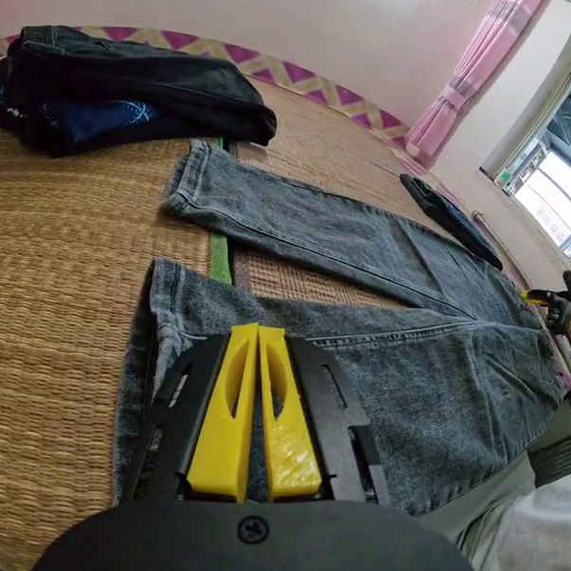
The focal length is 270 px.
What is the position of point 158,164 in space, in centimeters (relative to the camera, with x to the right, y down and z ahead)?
(-15.4, -15.6, 29.9)

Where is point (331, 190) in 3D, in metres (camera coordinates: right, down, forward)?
(0.087, -0.179, 0.490)

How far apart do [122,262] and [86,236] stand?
0.044m

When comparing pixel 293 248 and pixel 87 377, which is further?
pixel 293 248

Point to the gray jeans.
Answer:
(372, 355)

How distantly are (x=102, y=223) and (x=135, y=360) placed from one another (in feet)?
0.444

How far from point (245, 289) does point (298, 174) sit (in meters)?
0.319

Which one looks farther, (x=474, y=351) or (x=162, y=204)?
(x=474, y=351)

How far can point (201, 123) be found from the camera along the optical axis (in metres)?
0.371

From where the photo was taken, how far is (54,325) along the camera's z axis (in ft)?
0.415

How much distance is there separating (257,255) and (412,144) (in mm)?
2370

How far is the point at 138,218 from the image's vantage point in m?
0.221

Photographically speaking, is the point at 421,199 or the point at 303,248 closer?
the point at 303,248

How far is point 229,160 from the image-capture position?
14.20 inches

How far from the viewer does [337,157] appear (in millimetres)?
696

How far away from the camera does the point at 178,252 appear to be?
0.215 m

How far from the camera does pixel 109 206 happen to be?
0.707 ft

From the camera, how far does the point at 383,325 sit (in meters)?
0.269
